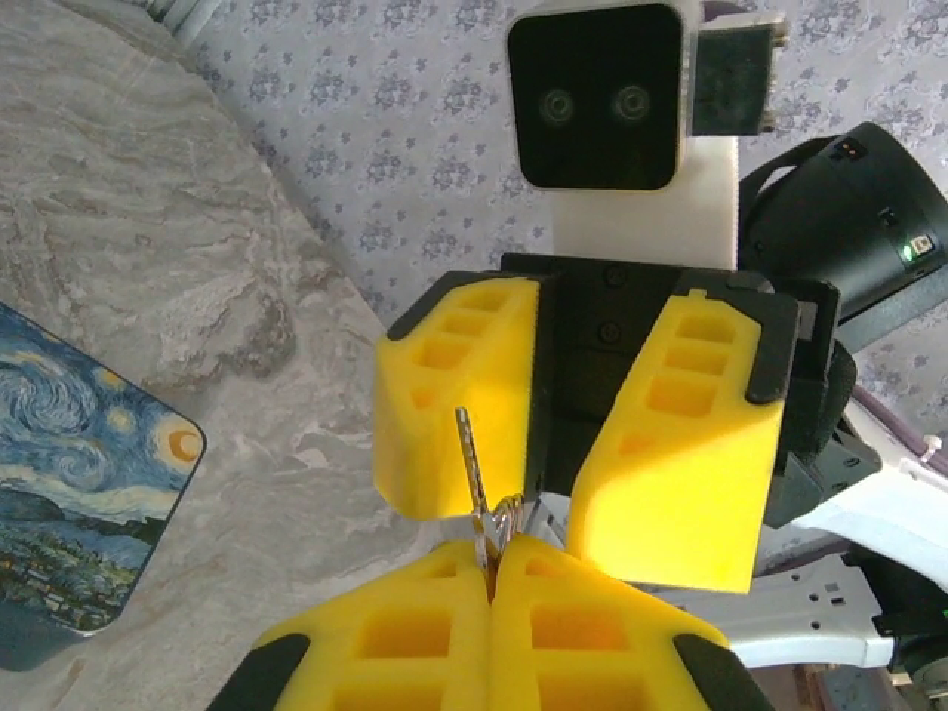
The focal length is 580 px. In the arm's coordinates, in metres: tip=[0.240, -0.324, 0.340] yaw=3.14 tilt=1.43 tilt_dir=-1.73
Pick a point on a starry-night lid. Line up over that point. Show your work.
Starry-night lid: pixel (99, 459)
Going straight down, the gripper lands at: (489, 575)
Gap right in the image ≈ -0.030 m
Gap up in the image ≈ 0.150 m
Image right, in the arm's axes = (cos(yaw), sin(yaw)) = (cos(3.14), sin(3.14)) = (-1.000, 0.002)
Image up, in the arm's axes = (-sin(yaw), cos(yaw)) = (-0.002, -1.000)
Move = gap right × image right + gap up × image up = -0.030 × (-1.000, 0.002) + 0.150 × (-0.002, -1.000) = (0.030, -0.150) m
Goal = tip + move = (0.240, -0.324) + (0.030, -0.150) = (0.270, -0.474) m
Length of the move = √(0.030² + (-0.150)²) = 0.153 m
Already lined up (within 0.02 m)? 0.153 ≥ 0.02, so no
